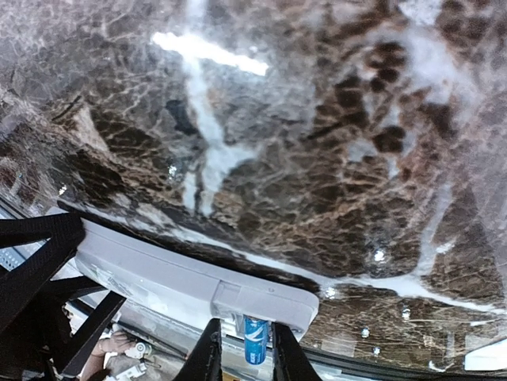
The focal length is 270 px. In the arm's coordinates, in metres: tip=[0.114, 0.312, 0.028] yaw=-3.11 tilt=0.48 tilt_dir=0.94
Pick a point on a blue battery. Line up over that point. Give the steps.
Blue battery: pixel (256, 329)
Spot straight below the gripper: (248, 323)
Gap right in the picture ≈ 0.004 m
Gap up in the picture ≈ -0.003 m
Picture right, in the arm's axes = (cos(yaw), sin(yaw)) = (cos(-3.11), sin(-3.11)) = (-1.000, -0.032)
Picture up, in the arm's axes = (-sin(yaw), cos(yaw)) = (0.032, -1.000)
Move = gap right × picture right + gap up × picture up = 0.004 × (-1.000, -0.032) + (-0.003) × (0.032, -1.000) = (-0.004, 0.003) m
Target = tip + move = (0.114, 0.312) + (-0.004, 0.003) = (0.110, 0.315) m
Length of the move = √((-0.004)² + 0.003²) = 0.005 m
Lined up to begin with (within 0.02 m)? 0.005 < 0.02, so yes
